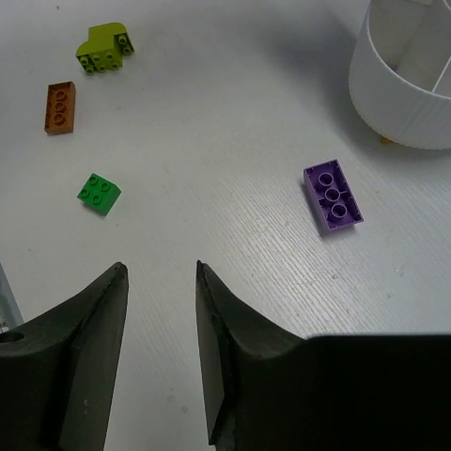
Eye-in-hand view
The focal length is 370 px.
Tell me, which is farther from the gripper's fingertips: the green brick near 100,193 or the orange brick near 60,93?
the orange brick
Is it more than 10 centimetres in a straight line from the gripper's fingertips to the purple brick near 325,183?
yes
